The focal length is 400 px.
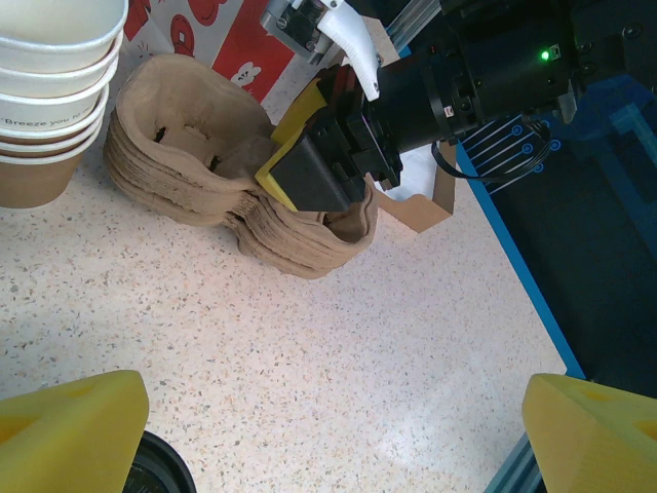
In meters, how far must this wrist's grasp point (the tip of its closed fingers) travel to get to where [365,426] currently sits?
0.322

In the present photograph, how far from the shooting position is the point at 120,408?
83 mm

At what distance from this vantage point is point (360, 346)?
1.369 ft

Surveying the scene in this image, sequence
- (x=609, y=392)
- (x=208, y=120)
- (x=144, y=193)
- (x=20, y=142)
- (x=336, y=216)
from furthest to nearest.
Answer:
(x=336, y=216), (x=208, y=120), (x=144, y=193), (x=20, y=142), (x=609, y=392)

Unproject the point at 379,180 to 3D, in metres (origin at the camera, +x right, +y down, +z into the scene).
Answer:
(0.033, -0.042, 0.257)

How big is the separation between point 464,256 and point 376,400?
28.7 centimetres

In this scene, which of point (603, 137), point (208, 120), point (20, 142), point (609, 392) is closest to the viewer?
point (609, 392)

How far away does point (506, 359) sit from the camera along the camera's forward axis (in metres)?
0.558

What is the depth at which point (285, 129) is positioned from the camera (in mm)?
307

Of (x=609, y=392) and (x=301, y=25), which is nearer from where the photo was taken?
(x=609, y=392)

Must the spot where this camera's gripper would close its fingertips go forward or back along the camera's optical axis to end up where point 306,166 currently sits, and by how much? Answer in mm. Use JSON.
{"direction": "forward", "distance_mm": 155}

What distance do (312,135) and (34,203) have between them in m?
0.202

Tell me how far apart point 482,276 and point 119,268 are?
49.6 centimetres

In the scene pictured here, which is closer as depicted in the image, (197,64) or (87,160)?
(197,64)

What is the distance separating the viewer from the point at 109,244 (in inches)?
12.25

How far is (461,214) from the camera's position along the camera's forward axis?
64.1 centimetres

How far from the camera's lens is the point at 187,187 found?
277mm

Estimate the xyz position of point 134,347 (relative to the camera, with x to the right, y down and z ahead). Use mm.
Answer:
(-143, 75, 294)

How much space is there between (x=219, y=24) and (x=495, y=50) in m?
0.210

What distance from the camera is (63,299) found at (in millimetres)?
279

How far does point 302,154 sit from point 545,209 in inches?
23.03

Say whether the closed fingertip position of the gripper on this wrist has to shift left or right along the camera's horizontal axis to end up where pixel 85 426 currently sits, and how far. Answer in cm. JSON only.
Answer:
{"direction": "left", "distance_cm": 4.6}

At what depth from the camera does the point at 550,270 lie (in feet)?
2.279

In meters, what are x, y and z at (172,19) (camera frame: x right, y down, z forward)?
(-0.132, -0.193, 0.336)

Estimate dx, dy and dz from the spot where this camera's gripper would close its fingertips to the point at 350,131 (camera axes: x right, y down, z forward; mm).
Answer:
(12, -102, 145)

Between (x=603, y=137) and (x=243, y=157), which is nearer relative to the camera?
(x=243, y=157)

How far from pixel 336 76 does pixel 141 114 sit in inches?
5.38
